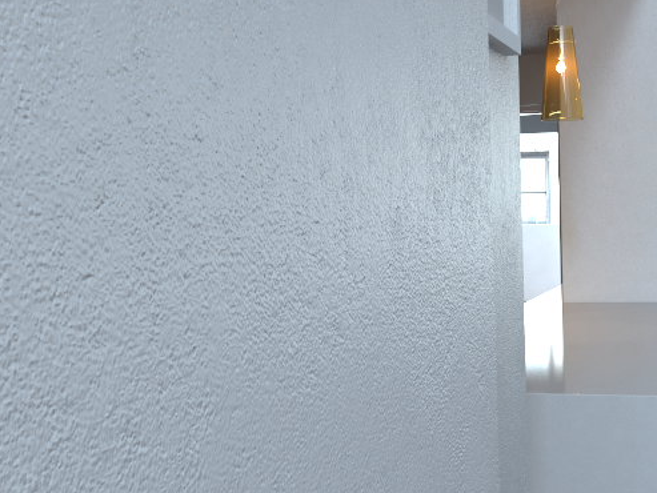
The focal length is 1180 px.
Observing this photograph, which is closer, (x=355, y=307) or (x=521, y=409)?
(x=355, y=307)

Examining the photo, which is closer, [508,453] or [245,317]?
[245,317]

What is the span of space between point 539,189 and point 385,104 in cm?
3200

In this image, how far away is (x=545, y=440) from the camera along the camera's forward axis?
109 inches

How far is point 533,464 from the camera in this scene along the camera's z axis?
2.78m

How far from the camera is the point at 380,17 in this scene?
1.82 feet

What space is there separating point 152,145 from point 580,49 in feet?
16.9

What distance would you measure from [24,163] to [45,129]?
1 cm

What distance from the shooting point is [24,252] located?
0.28 metres

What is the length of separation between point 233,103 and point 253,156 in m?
0.02

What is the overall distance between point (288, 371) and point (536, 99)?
9.05 meters

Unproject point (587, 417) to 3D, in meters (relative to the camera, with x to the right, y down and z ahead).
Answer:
(0.60, 0.40, 2.73)

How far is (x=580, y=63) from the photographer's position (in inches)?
208

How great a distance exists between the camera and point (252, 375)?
0.40 metres

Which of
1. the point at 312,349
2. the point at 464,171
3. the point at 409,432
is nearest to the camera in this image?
the point at 312,349

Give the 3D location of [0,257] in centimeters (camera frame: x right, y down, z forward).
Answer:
(-7, 0, 27)

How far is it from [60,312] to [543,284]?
16.1m

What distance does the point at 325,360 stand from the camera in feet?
1.55

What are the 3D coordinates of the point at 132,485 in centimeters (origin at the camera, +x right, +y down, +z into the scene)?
(-5, 6, 32)

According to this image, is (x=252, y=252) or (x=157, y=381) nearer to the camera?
(x=157, y=381)

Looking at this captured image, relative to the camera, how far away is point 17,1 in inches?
10.9

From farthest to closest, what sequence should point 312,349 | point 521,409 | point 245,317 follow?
1. point 521,409
2. point 312,349
3. point 245,317

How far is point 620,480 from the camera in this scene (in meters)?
2.71
